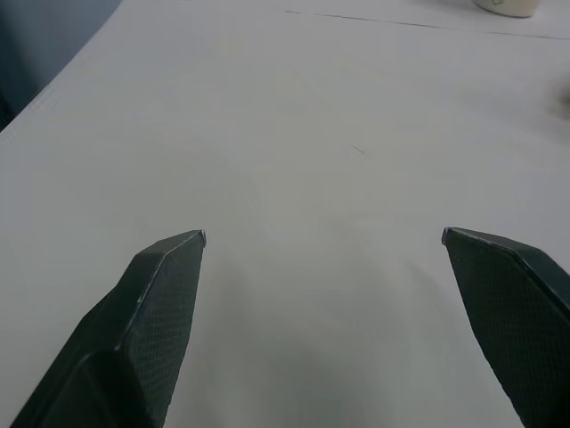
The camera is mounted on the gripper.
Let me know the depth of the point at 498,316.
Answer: 77 millimetres.
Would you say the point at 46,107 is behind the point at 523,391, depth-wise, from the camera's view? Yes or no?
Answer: Yes.
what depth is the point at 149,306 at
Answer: 63 millimetres.
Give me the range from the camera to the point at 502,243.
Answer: 76 millimetres.
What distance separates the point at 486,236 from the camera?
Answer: 85 millimetres.
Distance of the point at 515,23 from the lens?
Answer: 378 millimetres.
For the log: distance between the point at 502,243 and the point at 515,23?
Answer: 423 millimetres.
